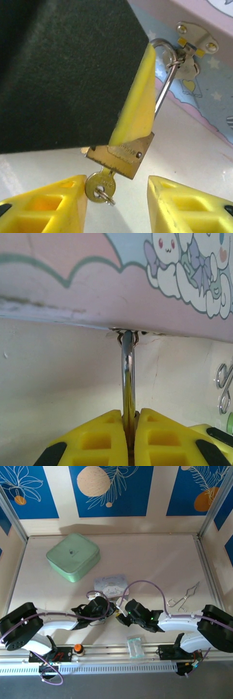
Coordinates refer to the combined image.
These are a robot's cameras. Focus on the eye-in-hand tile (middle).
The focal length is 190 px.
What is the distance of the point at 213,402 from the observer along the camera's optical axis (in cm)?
32.6

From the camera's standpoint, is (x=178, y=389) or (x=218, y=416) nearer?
(x=178, y=389)

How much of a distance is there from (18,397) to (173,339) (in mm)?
160

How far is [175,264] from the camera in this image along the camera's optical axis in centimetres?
8.6

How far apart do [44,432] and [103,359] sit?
5.8 cm

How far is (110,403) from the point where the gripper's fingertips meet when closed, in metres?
0.06

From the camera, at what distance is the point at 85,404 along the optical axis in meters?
0.13

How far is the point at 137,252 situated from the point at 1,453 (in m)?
0.11

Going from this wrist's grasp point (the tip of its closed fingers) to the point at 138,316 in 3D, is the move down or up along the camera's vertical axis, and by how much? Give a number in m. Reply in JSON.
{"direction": "up", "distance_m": 0.047}

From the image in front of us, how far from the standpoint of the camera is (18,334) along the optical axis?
0.10 m

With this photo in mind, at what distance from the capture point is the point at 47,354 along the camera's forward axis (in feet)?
0.36

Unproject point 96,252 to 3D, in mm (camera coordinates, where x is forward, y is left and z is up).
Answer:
(60, 6, 31)

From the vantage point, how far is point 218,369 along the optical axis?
326mm

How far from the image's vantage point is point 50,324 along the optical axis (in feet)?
0.35

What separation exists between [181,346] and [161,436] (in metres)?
0.17

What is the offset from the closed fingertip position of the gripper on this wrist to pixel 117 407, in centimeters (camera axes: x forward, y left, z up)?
(5.9, 0.6, -1.2)

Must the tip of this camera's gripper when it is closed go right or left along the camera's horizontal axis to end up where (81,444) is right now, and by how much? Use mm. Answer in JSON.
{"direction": "left", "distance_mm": 19}

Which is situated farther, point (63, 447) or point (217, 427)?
point (217, 427)

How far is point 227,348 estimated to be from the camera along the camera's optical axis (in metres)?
0.35

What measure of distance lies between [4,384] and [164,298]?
0.280ft

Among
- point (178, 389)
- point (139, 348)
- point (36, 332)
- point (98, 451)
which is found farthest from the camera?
point (178, 389)

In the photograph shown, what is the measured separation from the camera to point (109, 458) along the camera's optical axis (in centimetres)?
5.7

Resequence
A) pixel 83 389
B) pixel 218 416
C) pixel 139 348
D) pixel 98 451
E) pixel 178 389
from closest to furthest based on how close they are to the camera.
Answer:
pixel 98 451 → pixel 83 389 → pixel 139 348 → pixel 178 389 → pixel 218 416

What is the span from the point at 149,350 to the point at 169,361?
0.04m

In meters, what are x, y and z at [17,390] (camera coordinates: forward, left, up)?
(0.099, 0.050, -0.021)

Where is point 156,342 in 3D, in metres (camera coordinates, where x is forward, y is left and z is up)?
(0.183, -0.039, 0.007)

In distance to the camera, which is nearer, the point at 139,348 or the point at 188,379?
the point at 139,348
